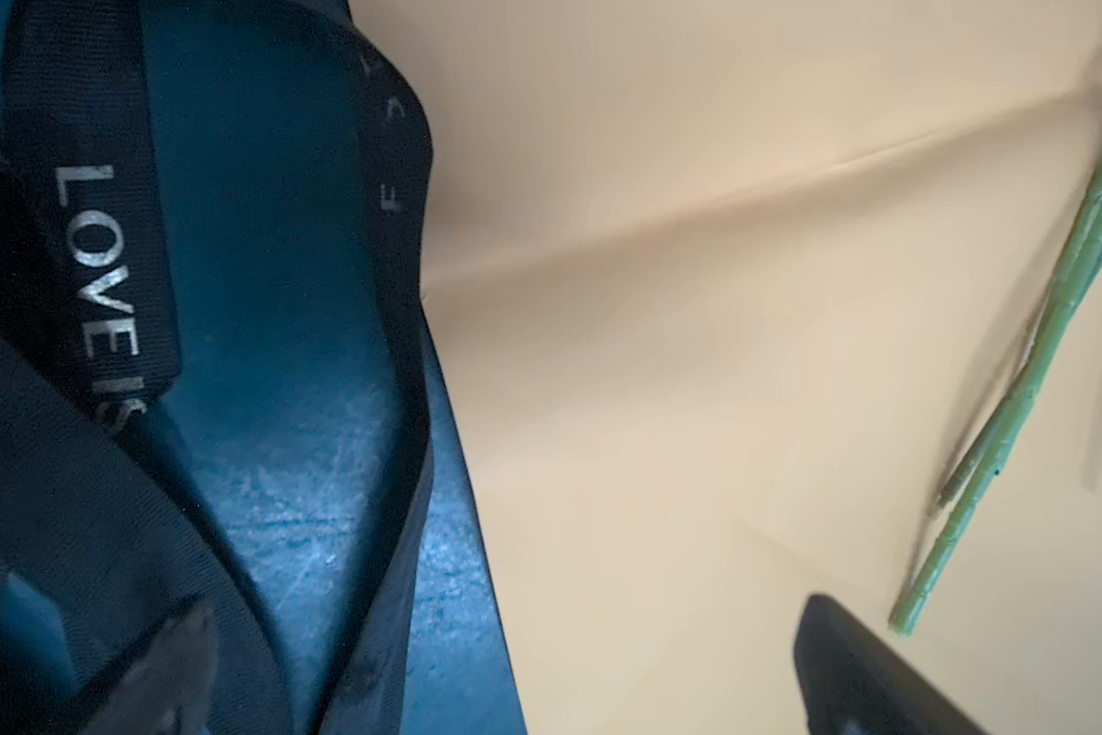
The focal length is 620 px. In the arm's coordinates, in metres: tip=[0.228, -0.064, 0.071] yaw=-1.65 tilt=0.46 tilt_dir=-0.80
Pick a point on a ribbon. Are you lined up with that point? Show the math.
Ribbon: at (111, 273)
Where the gripper would land: (424, 486)
Offset right in the image ≈ -0.064 m
Offset up in the image ≈ 0.049 m
Image right, in the arm's axes = (cos(yaw), sin(yaw)) = (cos(-1.65), sin(-1.65)) = (-0.079, -0.997)
Image up, in the arm's axes = (-sin(yaw), cos(yaw)) = (0.997, -0.079)
Move = offset right × image right + offset up × image up = -0.064 × (-0.079, -0.997) + 0.049 × (0.997, -0.079) = (0.054, 0.060) m
Target = tip + move = (0.228, -0.064) + (0.054, 0.060) = (0.282, -0.004) m
Length of the move = √(0.054² + 0.060²) = 0.081 m
Lined up (within 0.02 m)? 0.081 ≥ 0.02, so no
